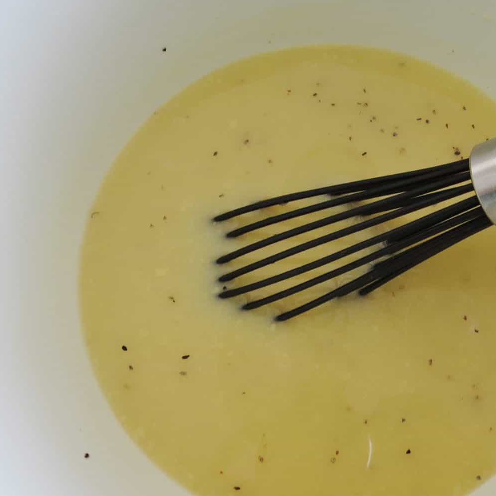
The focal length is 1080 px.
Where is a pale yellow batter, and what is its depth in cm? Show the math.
Location: (333, 361)
Opposite edges: (145, 124), (489, 476)
Apparent span = sqrt((489 - 145)**2 + (476 - 124)**2) = 492 px
Real span ~ 14.5 cm
Distance = focal length * real span / apparent span = 1080 * 14.5 / 492 = 31.8 cm
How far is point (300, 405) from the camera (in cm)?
31.1
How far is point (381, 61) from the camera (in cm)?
34.8
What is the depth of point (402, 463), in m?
0.305
